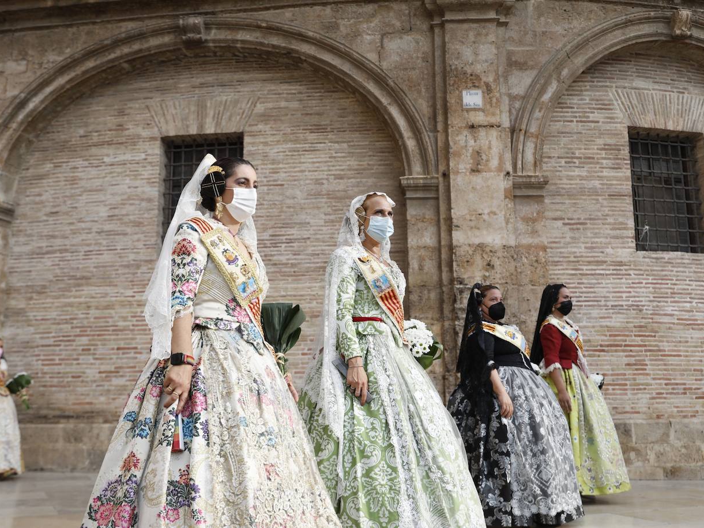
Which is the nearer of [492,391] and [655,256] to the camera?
[492,391]

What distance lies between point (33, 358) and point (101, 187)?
7.70ft

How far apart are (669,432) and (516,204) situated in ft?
10.4

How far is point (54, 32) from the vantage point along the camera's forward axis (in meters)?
9.40

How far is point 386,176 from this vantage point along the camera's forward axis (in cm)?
879

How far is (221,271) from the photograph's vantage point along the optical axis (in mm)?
2930

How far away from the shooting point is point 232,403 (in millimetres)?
2681

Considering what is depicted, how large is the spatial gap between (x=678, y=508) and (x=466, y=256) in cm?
339

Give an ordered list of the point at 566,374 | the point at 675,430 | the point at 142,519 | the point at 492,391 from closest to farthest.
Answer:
the point at 142,519 → the point at 492,391 → the point at 566,374 → the point at 675,430

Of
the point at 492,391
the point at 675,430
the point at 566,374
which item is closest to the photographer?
the point at 492,391

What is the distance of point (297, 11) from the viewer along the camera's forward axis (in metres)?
9.01

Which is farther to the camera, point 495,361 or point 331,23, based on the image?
point 331,23

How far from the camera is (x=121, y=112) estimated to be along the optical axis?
9397 mm

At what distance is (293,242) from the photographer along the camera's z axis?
8.74 m

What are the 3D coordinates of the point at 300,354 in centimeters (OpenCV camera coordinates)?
(-62, 110, 856)

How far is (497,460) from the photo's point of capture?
464cm

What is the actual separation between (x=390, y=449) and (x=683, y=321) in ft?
20.5

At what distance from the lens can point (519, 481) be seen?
4621 millimetres

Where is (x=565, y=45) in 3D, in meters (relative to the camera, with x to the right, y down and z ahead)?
(2.64, -2.70, 8.68)

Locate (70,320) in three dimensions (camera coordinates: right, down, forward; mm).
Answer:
(-3568, 711, 8939)

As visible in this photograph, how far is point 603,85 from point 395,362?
21.7ft

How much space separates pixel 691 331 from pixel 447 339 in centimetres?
306

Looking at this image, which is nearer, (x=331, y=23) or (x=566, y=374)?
(x=566, y=374)
